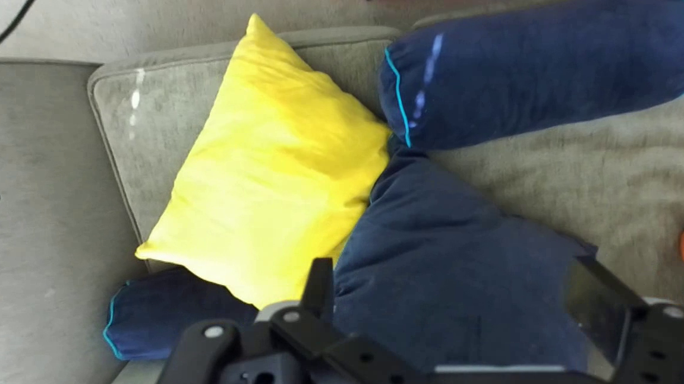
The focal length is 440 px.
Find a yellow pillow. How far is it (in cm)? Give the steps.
Location: (284, 165)
Opposite edges: (223, 284), (326, 75)
Size in the image = sqrt((326 - 223)^2 + (284 - 75)^2) = 233 px
True size ≈ 36.0 cm
Distance = focal length * true size / size in the image = 440 * 36.0 / 233 = 68.0 cm
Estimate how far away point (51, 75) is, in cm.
72.6
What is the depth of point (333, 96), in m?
0.66
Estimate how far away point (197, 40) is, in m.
1.19
